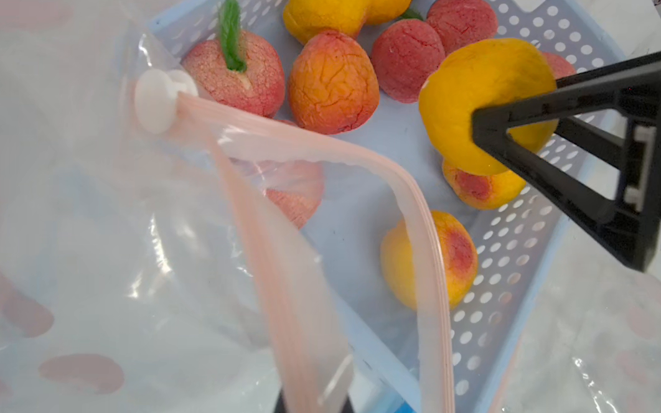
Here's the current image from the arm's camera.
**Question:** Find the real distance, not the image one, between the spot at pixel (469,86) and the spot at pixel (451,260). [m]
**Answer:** Around 0.118 metres.

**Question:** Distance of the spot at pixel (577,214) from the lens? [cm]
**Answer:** Around 16.1 centimetres.

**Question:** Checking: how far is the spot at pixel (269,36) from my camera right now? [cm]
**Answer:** Around 30.6 centimetres.

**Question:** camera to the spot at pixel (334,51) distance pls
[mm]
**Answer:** Around 254 millimetres.

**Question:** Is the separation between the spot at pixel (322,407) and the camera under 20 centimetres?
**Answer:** Yes.

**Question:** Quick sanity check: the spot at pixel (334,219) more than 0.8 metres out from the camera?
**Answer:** No.

